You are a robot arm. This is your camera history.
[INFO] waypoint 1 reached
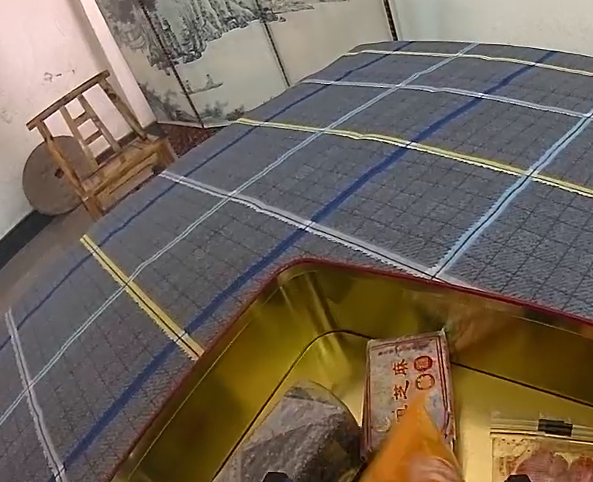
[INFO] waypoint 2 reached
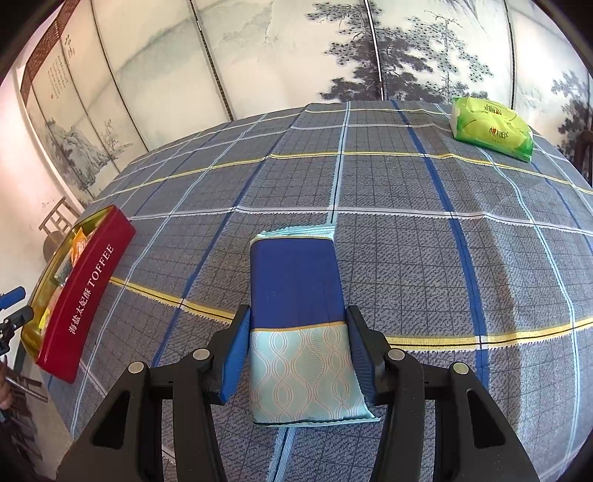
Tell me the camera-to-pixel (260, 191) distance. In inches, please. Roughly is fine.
about 9 inches
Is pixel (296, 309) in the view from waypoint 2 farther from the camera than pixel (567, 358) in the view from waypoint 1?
no
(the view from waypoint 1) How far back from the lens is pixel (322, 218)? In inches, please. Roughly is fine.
about 12 inches
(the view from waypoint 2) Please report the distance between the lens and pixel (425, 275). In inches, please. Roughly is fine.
about 5 inches
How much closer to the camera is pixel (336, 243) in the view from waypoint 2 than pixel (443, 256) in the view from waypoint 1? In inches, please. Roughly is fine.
3 inches
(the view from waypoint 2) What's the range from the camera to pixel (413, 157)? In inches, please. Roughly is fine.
about 9 inches
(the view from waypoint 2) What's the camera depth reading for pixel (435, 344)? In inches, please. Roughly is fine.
about 4 inches
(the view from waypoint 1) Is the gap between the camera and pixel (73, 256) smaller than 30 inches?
yes
